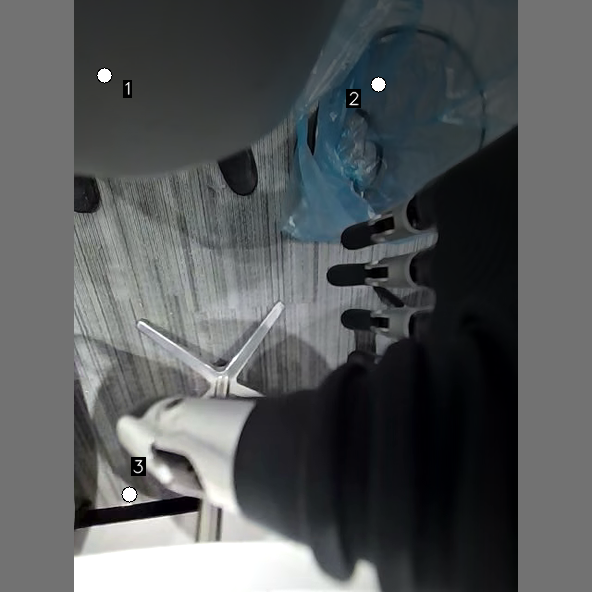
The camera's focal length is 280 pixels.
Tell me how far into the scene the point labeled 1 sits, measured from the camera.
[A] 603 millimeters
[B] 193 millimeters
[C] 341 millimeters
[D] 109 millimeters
[D]
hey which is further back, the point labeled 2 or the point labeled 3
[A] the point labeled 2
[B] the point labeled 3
[B]
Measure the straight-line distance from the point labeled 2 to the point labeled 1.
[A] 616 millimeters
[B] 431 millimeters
[B]
